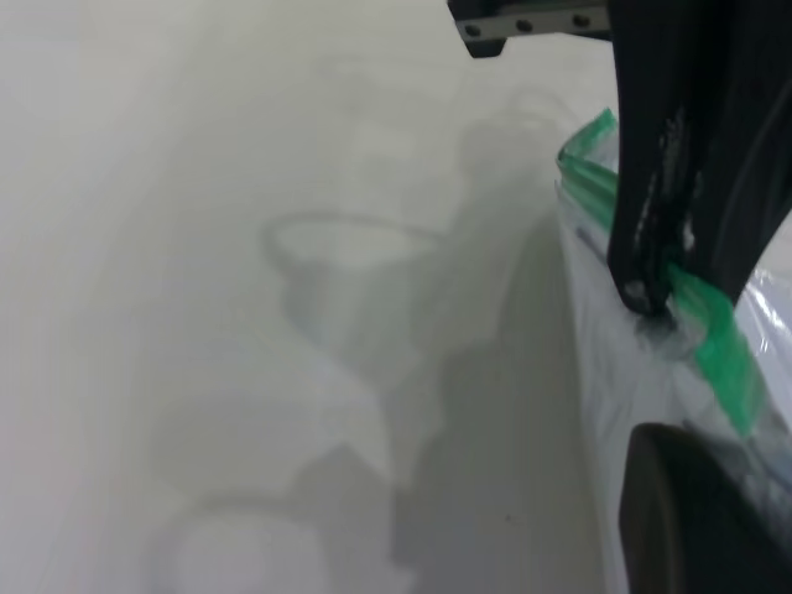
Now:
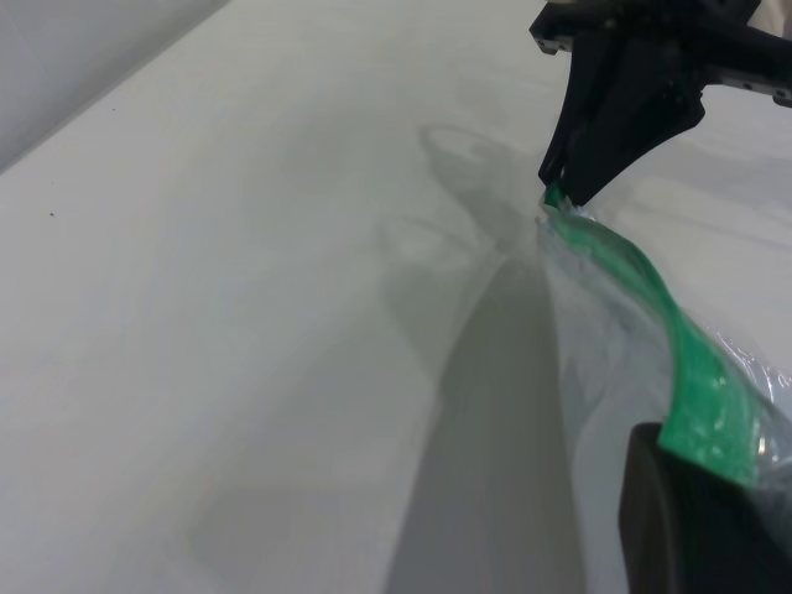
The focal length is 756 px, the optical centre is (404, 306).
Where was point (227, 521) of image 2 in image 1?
out of view
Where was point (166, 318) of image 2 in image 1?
out of view
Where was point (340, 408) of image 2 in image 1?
[181, 445]
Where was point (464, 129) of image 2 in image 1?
[332, 60]
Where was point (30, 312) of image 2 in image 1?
out of view
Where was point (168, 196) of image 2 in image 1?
out of view
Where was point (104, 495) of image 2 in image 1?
out of view
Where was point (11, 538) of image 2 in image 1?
out of view
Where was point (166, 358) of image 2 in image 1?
out of view
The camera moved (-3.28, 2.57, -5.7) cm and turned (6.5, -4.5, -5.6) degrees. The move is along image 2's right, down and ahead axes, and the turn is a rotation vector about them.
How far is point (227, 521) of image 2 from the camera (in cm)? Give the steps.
Same point in image 1: out of view, so can't triangulate
Depth by eye ≈ 25.3 cm
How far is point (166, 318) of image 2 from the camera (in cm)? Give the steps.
Same point in image 1: out of view, so can't triangulate
Depth by eye ≈ 31.2 cm
